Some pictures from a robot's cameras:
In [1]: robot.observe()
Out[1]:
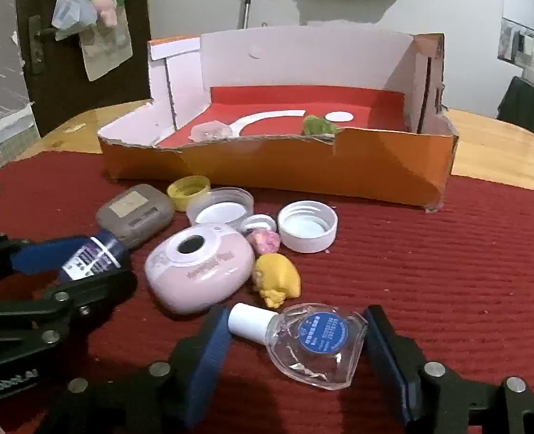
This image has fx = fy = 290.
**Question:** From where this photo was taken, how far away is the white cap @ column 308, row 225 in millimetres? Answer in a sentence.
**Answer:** The estimated depth of the white cap @ column 308, row 225 from the camera is 163 millimeters.

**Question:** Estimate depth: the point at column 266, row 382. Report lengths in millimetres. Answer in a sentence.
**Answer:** The picture puts the point at column 266, row 382 at a depth of 100 millimeters.

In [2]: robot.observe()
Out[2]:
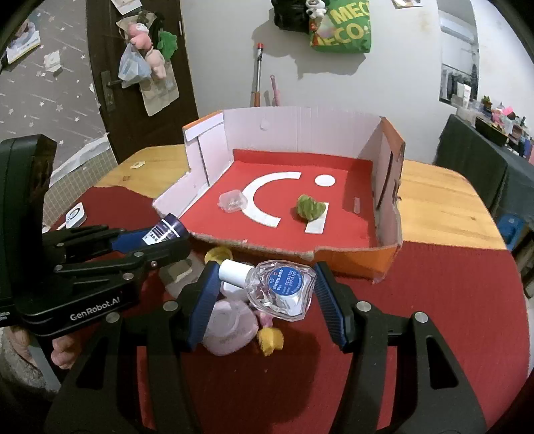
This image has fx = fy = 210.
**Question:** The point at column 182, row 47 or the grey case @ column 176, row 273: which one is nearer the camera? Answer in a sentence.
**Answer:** Of the point at column 182, row 47 and the grey case @ column 176, row 273, nearest the camera position is the grey case @ column 176, row 273.

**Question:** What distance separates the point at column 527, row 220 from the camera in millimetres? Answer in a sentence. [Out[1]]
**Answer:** The range from the camera to the point at column 527, row 220 is 157 millimeters.

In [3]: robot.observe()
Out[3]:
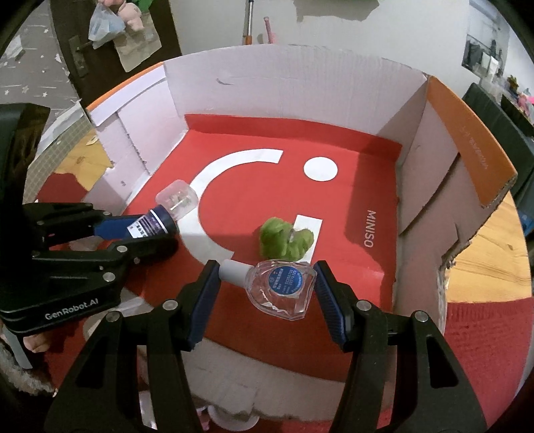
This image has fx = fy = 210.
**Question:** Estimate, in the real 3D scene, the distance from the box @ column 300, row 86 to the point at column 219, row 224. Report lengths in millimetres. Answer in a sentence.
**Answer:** The real-world distance between the box @ column 300, row 86 and the point at column 219, row 224 is approximately 145 millimeters.

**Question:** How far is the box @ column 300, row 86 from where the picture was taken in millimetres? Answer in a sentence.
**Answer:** In this image, the depth of the box @ column 300, row 86 is roughly 165 millimeters.

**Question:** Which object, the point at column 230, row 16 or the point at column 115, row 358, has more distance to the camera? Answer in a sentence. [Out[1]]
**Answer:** Between the point at column 230, row 16 and the point at column 115, row 358, the more distant from the lens is the point at column 230, row 16.

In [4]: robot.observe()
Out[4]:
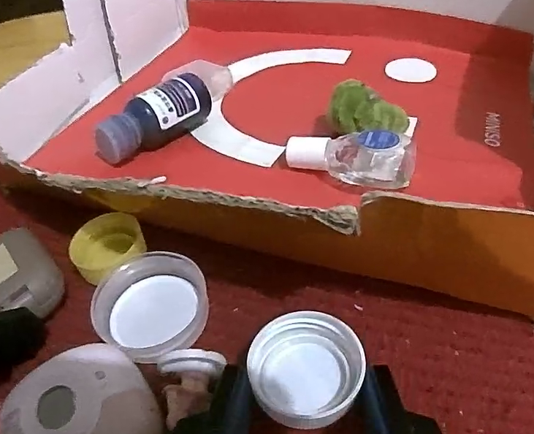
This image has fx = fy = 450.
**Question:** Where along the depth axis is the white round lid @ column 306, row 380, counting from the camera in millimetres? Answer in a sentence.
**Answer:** The white round lid @ column 306, row 380 sits 115 millimeters from the camera.

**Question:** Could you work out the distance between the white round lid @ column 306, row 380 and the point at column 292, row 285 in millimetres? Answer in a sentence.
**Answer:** Measured in 3D, the distance from the white round lid @ column 306, row 380 to the point at column 292, row 285 is 47 millimeters.

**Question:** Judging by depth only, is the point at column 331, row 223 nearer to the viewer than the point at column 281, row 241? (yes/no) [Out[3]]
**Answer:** No.

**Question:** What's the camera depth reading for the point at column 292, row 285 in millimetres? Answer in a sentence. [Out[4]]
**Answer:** The camera is separated from the point at column 292, row 285 by 158 millimeters.

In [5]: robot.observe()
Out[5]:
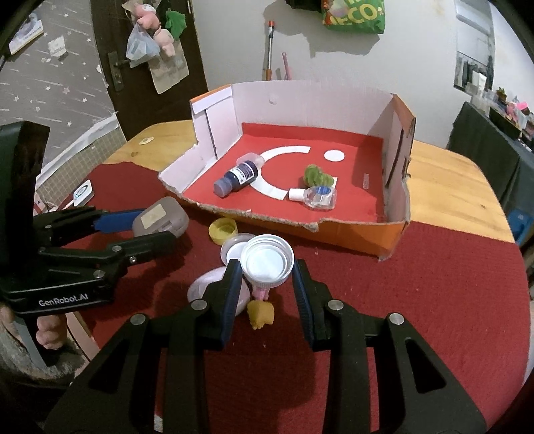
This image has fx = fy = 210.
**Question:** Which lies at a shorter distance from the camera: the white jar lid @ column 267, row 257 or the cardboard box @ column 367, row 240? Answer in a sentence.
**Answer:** The white jar lid @ column 267, row 257 and the cardboard box @ column 367, row 240 differ in depth, and the closer of them is the white jar lid.

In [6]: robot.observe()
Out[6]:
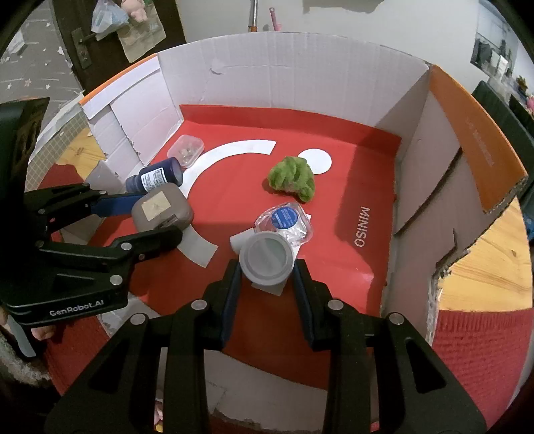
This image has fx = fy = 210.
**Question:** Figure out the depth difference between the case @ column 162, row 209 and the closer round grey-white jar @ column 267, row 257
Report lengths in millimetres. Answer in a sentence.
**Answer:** Taking the round grey-white jar @ column 267, row 257 as the reference, the case @ column 162, row 209 is farther away by 25 millimeters.

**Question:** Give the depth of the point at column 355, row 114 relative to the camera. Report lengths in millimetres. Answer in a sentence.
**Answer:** The depth of the point at column 355, row 114 is 157 millimeters.

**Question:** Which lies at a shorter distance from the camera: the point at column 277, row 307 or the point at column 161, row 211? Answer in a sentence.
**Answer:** The nearer to the camera, of the point at column 277, row 307 and the point at column 161, row 211, is the point at column 277, row 307.

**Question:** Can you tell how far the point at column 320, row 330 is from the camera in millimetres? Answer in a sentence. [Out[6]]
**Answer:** Seen from the camera, the point at column 320, row 330 lies at a depth of 68 millimeters.

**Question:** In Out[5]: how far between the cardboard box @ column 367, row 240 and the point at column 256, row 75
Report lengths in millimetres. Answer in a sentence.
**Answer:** Measured point to point, the cardboard box @ column 367, row 240 and the point at column 256, row 75 are 1443 millimeters apart.

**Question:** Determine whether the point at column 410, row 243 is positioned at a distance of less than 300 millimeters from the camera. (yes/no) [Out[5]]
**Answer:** Yes.

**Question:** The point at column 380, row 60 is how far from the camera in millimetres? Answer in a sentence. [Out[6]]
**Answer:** The point at column 380, row 60 appears at a camera distance of 107 millimeters.

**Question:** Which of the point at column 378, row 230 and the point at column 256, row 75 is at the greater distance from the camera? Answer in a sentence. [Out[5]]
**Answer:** Looking at the point at column 378, row 230 and the point at column 256, row 75, the one further back is the point at column 256, row 75.

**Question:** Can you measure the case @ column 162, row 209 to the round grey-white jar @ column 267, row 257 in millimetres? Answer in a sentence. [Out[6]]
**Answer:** Measured in 3D, the distance from the case @ column 162, row 209 to the round grey-white jar @ column 267, row 257 is 89 millimeters.

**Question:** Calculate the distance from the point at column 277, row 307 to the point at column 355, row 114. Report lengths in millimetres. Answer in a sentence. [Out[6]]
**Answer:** The segment joining the point at column 277, row 307 and the point at column 355, row 114 has a length of 168 millimeters.

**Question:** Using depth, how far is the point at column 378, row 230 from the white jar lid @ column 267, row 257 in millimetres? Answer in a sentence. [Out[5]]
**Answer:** In the real scene, the point at column 378, row 230 and the white jar lid @ column 267, row 257 are separated by 90 millimeters, point to point.

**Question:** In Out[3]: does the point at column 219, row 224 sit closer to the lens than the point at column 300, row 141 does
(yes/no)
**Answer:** Yes.

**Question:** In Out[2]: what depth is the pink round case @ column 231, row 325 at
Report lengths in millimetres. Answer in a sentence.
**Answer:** The camera is separated from the pink round case @ column 231, row 325 by 141 millimeters.

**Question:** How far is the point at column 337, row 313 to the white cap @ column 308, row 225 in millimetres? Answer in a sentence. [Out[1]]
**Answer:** distance from the point at column 337, row 313 to the white cap @ column 308, row 225 is roughly 68 millimeters

